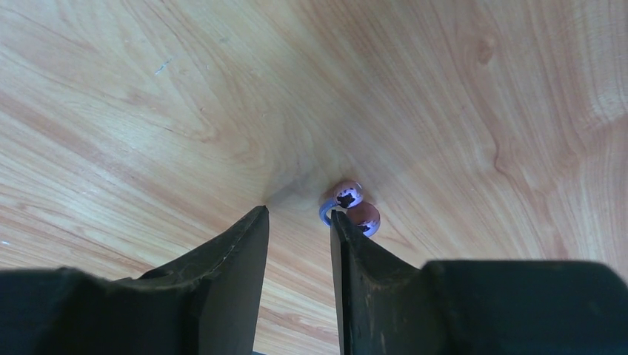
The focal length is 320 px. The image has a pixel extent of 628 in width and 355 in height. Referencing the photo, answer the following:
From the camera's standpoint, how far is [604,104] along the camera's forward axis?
0.126m

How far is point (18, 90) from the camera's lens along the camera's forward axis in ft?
0.341

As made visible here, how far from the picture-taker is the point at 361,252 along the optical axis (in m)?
0.088

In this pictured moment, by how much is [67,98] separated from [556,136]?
0.192 meters

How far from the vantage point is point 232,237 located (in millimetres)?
104

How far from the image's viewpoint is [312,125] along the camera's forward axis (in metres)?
0.123

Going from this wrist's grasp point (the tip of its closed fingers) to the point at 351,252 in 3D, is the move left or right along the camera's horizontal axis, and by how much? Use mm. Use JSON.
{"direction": "right", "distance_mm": 17}

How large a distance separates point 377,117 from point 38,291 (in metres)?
0.110

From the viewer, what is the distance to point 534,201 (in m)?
0.166

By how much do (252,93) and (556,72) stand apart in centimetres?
11.0

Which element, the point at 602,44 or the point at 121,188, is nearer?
the point at 602,44

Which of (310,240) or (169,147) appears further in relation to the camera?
(310,240)

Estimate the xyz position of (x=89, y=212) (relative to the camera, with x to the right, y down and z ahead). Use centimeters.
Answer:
(-10.3, 1.7, 14.7)

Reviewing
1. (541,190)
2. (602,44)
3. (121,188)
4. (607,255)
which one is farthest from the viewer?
(607,255)

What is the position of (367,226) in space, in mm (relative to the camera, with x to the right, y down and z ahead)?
(27, 24, 149)

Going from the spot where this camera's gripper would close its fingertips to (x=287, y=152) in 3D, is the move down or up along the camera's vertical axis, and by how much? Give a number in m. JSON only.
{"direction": "up", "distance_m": 0.027}

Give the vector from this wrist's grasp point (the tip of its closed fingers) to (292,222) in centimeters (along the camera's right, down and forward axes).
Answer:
(-0.4, 0.6, 1.4)

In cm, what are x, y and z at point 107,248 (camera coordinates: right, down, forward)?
(-10.8, 3.9, 16.7)

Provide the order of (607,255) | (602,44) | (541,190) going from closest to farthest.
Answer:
(602,44) → (541,190) → (607,255)

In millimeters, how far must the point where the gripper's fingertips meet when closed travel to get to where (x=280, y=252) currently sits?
43

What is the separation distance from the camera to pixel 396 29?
0.326ft

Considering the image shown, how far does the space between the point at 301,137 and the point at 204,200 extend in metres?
0.056

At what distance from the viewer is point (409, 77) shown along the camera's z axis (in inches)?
4.38

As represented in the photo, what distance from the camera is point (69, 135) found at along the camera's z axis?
0.117 metres

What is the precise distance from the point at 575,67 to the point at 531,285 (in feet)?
0.393

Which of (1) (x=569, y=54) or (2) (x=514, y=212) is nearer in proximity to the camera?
(1) (x=569, y=54)

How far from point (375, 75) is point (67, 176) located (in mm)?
130
